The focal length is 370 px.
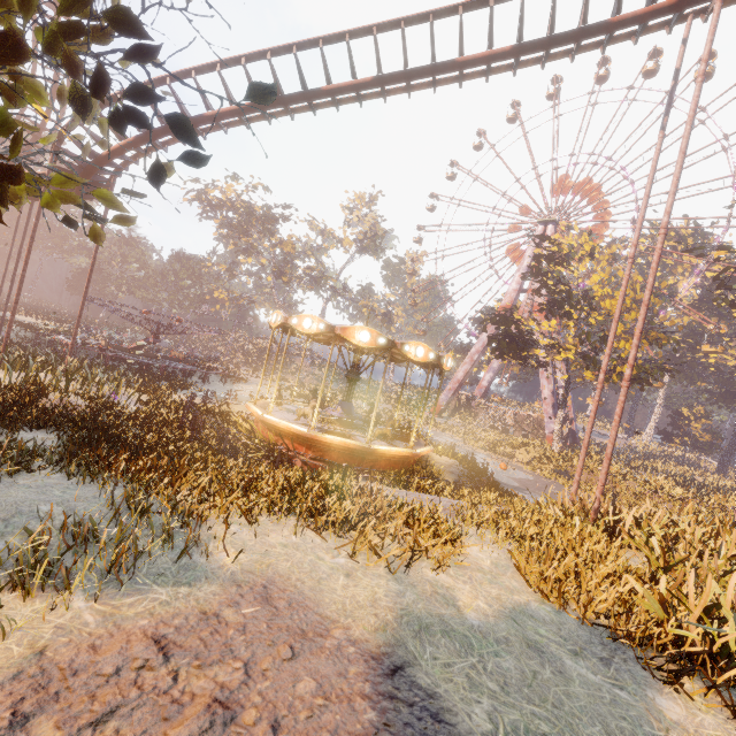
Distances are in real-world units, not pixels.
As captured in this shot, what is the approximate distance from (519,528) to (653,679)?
144 inches

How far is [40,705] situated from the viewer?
2.31 meters

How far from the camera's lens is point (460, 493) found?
39.8ft

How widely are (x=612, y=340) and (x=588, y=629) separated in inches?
361

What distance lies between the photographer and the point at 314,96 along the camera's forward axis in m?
12.9

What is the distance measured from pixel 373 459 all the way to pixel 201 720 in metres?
10.4

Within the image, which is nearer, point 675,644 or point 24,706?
point 24,706

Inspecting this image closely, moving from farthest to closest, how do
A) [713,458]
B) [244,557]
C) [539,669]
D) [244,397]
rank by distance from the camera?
[713,458], [244,397], [244,557], [539,669]

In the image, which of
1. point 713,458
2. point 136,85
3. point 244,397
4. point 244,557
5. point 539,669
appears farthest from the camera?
point 713,458

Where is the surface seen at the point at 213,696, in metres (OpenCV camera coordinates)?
(-1.11, 2.36, 2.64)

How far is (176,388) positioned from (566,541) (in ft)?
66.9

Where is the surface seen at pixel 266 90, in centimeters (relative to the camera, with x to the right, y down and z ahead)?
(-61, -166, 219)

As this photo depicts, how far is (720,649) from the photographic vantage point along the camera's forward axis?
4.30m

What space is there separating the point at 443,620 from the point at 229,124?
17664 millimetres

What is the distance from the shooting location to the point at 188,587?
368cm

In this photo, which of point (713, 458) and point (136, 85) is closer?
point (136, 85)

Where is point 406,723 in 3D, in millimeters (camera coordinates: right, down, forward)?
(293, 2709, 2801)

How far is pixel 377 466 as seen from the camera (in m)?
12.9

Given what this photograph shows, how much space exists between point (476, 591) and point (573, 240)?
102 feet

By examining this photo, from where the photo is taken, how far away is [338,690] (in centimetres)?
294

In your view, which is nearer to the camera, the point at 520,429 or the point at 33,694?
the point at 33,694

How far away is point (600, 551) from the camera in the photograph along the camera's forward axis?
7.16 metres

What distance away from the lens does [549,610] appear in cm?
493
